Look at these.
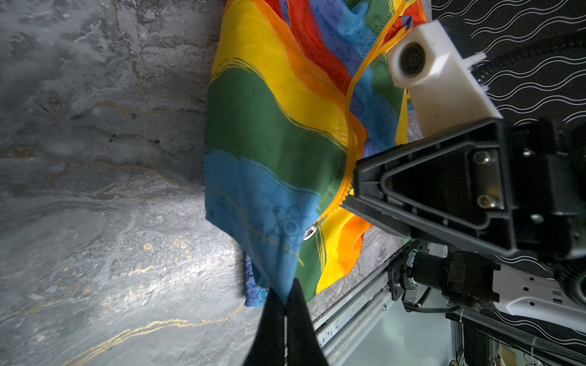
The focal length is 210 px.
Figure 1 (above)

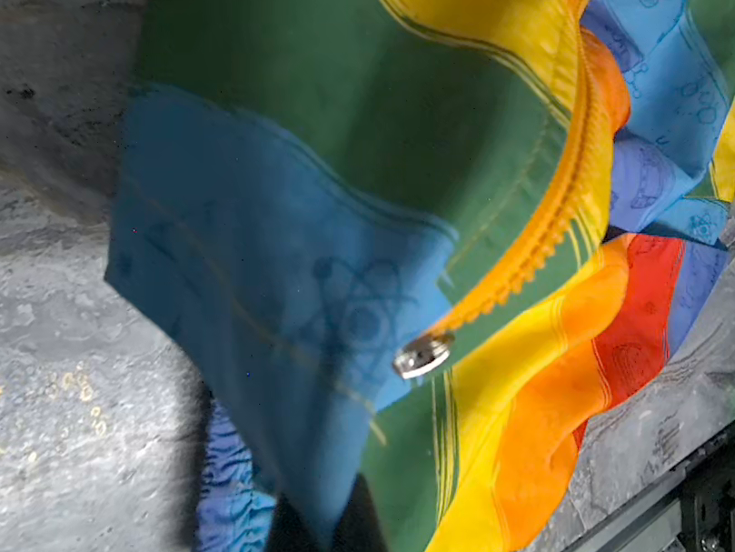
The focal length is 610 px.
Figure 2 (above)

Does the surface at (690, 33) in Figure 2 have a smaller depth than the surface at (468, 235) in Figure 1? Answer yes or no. No
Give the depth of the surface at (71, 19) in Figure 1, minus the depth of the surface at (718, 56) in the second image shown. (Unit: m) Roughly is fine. -0.17
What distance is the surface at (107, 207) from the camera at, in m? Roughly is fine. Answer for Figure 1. 0.15
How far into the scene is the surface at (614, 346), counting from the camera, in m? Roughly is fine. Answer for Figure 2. 0.32
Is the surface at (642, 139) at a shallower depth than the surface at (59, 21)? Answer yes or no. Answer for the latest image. No
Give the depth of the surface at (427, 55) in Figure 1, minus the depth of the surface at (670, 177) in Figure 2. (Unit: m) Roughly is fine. -0.16
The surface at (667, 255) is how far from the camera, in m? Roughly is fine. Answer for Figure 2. 0.34
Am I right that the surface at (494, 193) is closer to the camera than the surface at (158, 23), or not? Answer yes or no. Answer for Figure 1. Yes
